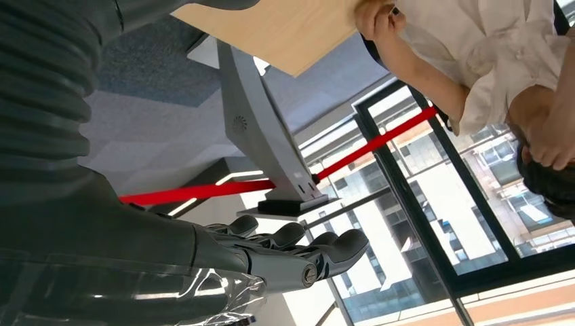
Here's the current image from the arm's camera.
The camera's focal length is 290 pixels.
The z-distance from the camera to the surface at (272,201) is 120.9 centimetres.
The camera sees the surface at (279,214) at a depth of 108.9 centimetres.
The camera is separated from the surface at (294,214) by 106.9 centimetres.
